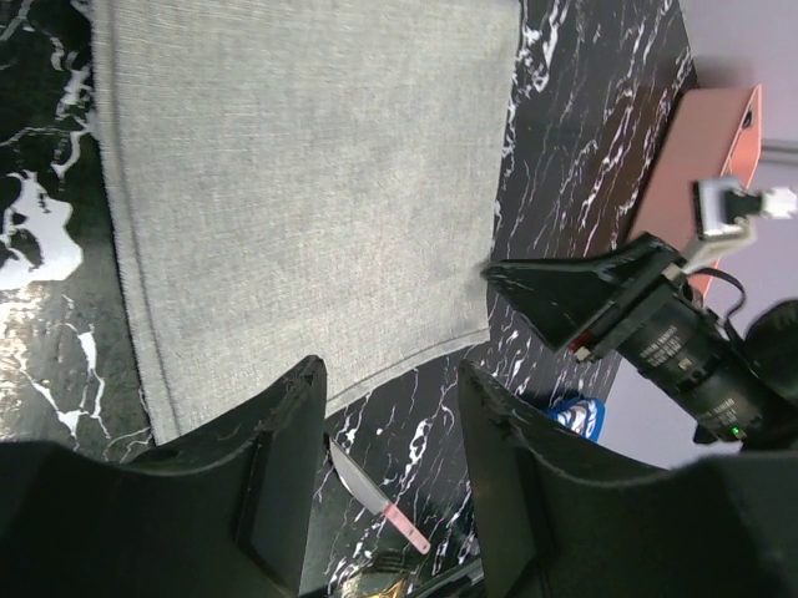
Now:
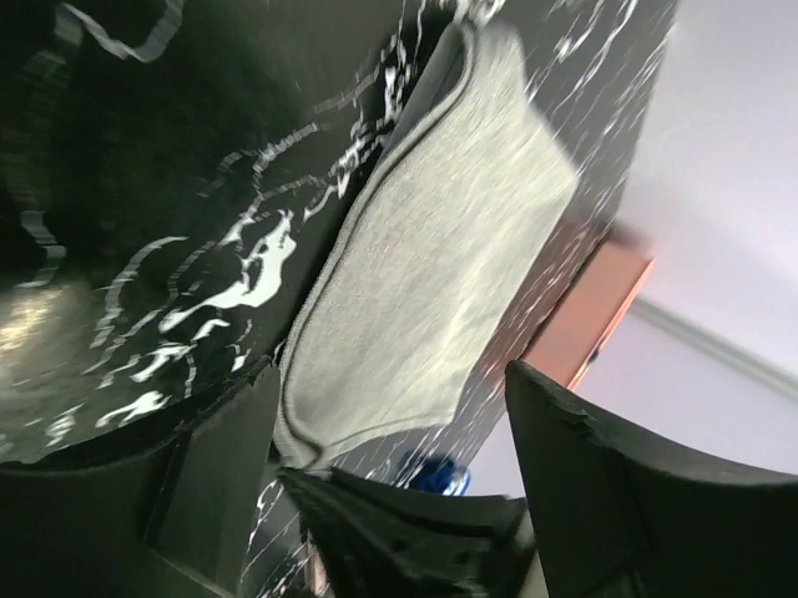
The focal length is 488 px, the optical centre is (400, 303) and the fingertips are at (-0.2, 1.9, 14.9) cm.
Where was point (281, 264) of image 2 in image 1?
[64, 229]
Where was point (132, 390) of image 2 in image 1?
out of view
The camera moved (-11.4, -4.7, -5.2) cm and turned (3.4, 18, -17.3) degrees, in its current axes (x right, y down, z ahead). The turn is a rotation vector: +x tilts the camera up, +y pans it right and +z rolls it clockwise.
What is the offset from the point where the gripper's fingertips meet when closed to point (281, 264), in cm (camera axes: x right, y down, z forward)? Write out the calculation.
Same point in image 1: (64, 229)
Lens distortion: small
Corrected for the turn = (64, 229) rotated by (-3.4, -18, 17.3) degrees = (-173, 84)
Parallax in x = -173 - 281 = -454 px
Pixels from centre = -173 - 400 = -573 px
Depth = (focal length × move right - pixels from centre × move ahead) / parallax = (488 × (-11.4) - (-573) × (-5.2)) / (-454) = (-5563.2 - 2979.6) / (-454) = -8542.8 / (-454) = 18.8 cm
Right of the camera = (x - centre x) × depth / focal length = (281 - 400) × 18.8 / 488 = -4.6 cm
Down from the camera = (y - centre y) × depth / focal length = (264 - 303) × 18.8 / 488 = -1.5 cm
Offset = (right, down, depth) - fingertips = (-4.6, -1.5, 18.8) - (-0.2, 1.9, 14.9) = (-4.4, -3.4, 3.9) cm
Would the fingertips close on that exact spot? no
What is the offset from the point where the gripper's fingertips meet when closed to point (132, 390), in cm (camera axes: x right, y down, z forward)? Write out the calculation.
Same point in image 1: out of view, so can't triangulate
Estimated depth ≈ 16.0 cm
Right of the camera = (x - centre x) × depth / focal length = (132 - 400) × 16.0 / 488 = -8.8 cm
Down from the camera = (y - centre y) × depth / focal length = (390 - 303) × 16.0 / 488 = 2.9 cm
Offset = (right, down, depth) - fingertips = (-8.8, 2.9, 16.0) - (-0.2, 1.9, 14.9) = (-8.6, 1.0, 1.1) cm
Would the fingertips close on that exact spot? no
